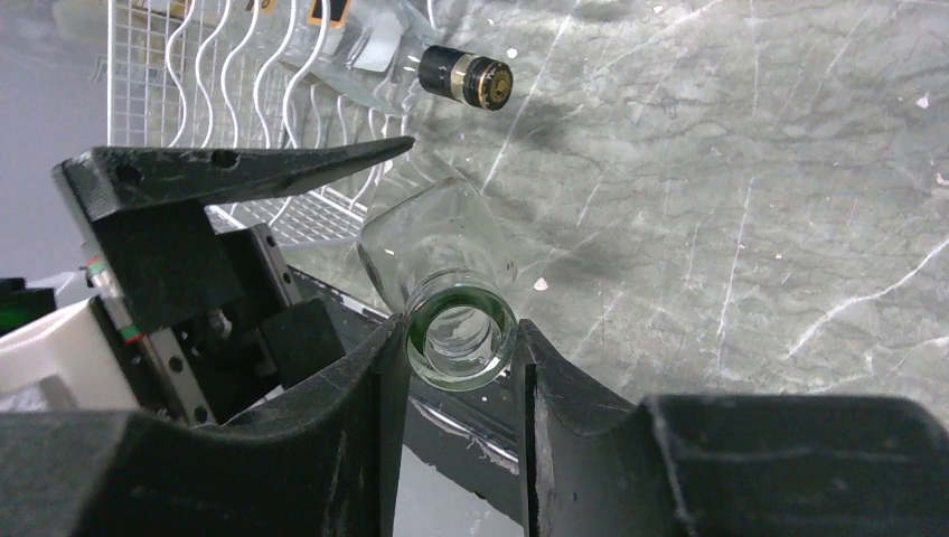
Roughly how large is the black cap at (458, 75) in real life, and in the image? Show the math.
Physical size ~ 6.0 cm
Edges: (419, 63), (510, 91)
Apparent size = sqrt((510 - 419)**2 + (91 - 63)**2) = 95 px
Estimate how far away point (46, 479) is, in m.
0.031
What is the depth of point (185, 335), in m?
0.181
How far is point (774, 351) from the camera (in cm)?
26.0
